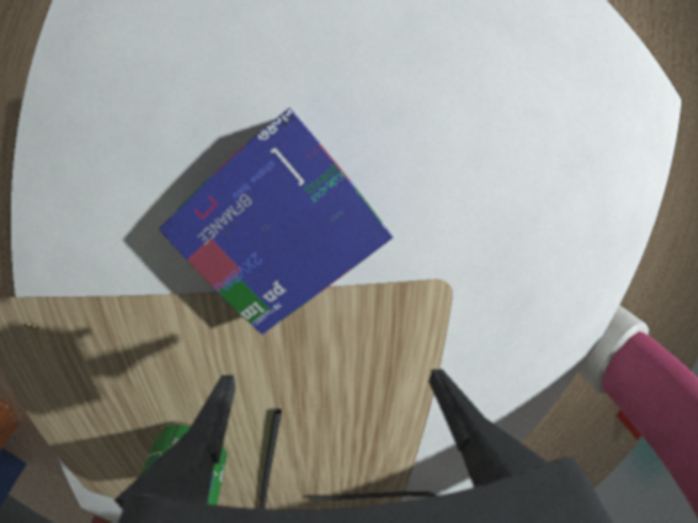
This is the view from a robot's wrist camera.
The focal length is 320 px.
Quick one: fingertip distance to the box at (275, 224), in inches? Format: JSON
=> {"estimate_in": 3.0}
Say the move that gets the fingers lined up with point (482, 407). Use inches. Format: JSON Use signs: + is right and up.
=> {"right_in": 5.9, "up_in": -5.5}
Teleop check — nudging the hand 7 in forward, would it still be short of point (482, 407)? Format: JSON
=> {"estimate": false}
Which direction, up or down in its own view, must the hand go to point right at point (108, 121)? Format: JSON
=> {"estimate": "up"}
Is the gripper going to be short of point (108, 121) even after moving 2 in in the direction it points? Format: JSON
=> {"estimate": true}
